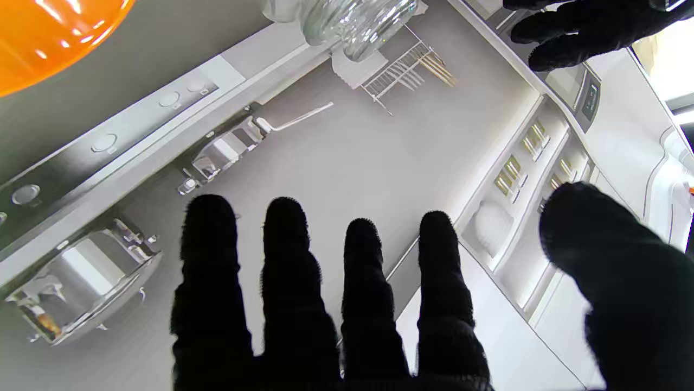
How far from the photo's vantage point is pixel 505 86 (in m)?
0.698

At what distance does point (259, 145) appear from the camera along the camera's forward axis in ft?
1.539

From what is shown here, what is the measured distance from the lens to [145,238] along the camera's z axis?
0.383m

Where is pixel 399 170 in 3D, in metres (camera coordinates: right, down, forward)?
(0.085, -0.040, 0.547)

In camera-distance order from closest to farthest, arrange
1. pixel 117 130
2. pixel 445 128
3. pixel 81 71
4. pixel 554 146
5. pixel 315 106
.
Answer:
pixel 81 71 < pixel 117 130 < pixel 315 106 < pixel 445 128 < pixel 554 146

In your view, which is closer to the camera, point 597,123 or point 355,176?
point 355,176

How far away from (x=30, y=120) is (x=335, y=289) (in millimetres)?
410

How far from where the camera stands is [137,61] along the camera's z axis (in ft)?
1.143

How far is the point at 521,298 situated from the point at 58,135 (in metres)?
0.768

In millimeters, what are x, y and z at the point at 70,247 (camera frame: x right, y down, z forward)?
(-346, 67, 357)

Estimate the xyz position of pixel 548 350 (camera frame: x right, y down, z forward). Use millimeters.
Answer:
(371, 302, 561)

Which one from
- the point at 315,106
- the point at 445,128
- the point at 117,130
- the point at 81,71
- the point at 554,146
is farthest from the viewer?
the point at 554,146

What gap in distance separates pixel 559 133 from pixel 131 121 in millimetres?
879

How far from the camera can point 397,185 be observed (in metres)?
0.537

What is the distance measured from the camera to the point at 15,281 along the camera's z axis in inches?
13.16

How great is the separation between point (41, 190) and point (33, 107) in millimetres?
130

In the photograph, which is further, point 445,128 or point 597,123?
point 597,123

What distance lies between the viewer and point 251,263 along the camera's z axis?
42.4cm

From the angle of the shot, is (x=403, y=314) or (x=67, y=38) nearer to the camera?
(x=67, y=38)

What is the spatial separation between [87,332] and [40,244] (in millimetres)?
119

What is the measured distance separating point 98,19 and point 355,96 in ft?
1.312

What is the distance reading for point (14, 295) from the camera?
1.086 feet

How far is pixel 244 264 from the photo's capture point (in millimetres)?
422
